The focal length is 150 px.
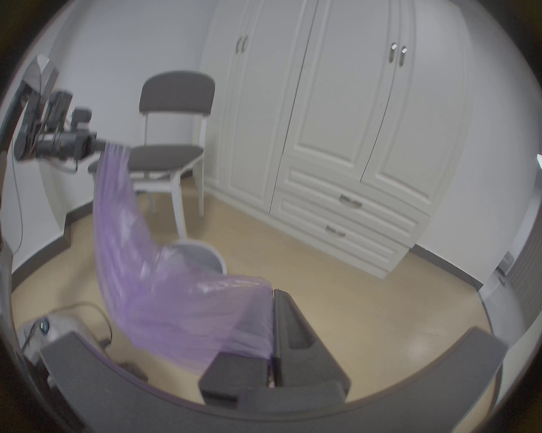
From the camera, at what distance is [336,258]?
31.69 inches

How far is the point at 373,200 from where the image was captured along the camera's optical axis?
1.896 ft

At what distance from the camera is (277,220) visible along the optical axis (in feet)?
3.01

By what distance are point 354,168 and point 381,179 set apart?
0.13m

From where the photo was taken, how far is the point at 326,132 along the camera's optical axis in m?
0.57

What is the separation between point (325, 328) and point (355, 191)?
1.936ft

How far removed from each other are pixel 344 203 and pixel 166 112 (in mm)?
978

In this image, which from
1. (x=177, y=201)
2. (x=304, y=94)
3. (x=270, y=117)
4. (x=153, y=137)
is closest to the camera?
(x=177, y=201)

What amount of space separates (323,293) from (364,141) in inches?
27.00

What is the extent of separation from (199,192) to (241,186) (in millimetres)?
275

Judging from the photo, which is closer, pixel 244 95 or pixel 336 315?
pixel 336 315

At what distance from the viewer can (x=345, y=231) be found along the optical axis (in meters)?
0.71

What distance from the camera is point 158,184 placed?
0.39 m

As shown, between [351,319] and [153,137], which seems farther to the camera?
[153,137]

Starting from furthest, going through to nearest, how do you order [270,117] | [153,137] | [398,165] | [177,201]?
[153,137], [270,117], [398,165], [177,201]

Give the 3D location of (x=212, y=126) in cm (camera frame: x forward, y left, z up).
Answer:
(85.7, 39.3, 61.1)

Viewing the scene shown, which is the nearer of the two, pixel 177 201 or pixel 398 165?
pixel 177 201

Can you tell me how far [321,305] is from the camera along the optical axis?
54.3 centimetres

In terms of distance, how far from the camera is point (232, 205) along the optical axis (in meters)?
1.07

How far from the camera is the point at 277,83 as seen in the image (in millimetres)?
565

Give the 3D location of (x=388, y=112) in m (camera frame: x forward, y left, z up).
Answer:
(0.408, -0.472, 0.420)

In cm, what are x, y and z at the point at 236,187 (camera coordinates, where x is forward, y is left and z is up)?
(97.0, 23.0, 19.8)

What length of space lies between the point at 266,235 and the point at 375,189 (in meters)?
0.62
